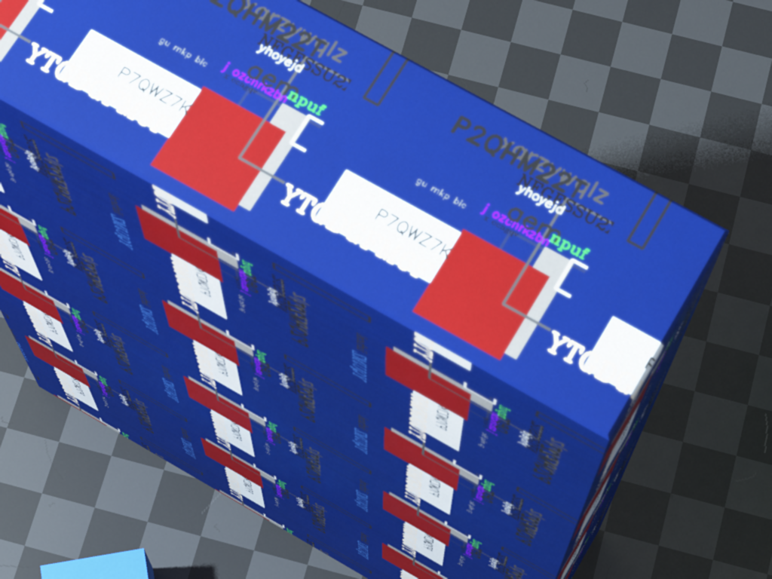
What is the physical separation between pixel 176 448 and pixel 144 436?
0.054ft

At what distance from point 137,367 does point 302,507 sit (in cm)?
8.0

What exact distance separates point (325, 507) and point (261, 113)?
217 millimetres

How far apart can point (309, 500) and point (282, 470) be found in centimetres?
2.2

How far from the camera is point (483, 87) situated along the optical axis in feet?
2.564

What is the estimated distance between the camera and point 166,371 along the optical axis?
61.4 centimetres

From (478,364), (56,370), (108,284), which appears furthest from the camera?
(56,370)

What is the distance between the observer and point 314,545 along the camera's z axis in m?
0.721

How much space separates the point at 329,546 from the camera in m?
0.709

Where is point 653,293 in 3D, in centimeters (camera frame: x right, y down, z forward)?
(5.6, 0.1, 45.5)

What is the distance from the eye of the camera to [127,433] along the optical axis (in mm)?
730

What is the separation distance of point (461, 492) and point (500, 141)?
118mm

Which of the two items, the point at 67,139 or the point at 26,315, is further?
the point at 26,315

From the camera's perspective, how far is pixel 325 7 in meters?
0.792

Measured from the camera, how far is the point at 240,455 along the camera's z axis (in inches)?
25.97

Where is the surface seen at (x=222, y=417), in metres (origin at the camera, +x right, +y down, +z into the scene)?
(-0.047, 0.037, 0.626)

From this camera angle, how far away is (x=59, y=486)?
73.2cm

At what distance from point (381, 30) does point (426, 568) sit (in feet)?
0.733

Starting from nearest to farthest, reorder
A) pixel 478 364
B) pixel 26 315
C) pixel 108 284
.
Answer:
pixel 478 364 → pixel 108 284 → pixel 26 315

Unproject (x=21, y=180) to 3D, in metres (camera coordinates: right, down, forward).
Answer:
(-0.087, -0.026, 0.519)

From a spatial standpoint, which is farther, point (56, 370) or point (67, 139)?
point (56, 370)

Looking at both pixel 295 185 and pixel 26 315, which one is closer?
pixel 295 185

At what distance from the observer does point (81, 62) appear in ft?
1.549
